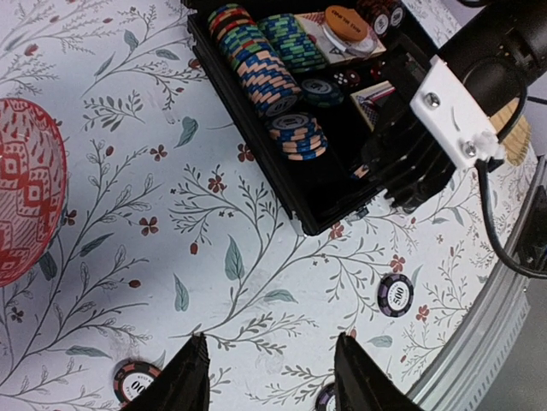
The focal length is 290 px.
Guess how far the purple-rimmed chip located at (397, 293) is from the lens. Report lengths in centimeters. About 23.6 centimeters
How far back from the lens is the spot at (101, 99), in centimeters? About 19.8 centimeters
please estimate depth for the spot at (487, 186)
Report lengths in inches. About 4.1 inches
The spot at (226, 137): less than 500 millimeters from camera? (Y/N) Y
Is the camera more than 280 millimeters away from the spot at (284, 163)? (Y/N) N
